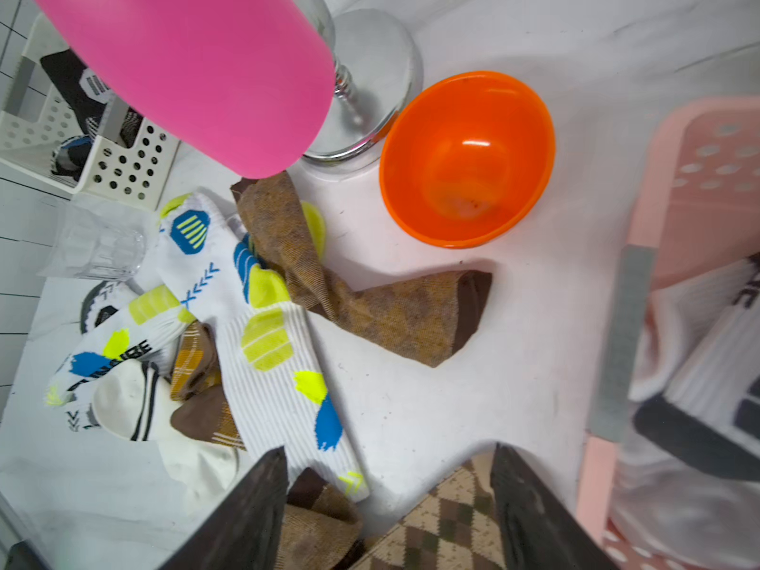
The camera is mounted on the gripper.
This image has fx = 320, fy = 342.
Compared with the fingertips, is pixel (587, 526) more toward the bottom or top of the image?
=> bottom
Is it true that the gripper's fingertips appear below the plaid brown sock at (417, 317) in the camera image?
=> yes
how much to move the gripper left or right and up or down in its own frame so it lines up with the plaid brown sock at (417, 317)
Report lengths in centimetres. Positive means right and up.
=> (2.1, -3.7)
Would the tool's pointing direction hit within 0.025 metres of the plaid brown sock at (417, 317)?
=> no
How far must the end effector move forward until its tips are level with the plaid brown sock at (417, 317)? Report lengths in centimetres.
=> 13.7
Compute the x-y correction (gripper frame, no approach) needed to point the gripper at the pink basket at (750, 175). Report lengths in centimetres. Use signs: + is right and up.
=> (18.8, 6.2)
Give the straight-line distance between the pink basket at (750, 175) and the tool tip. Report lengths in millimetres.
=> 227
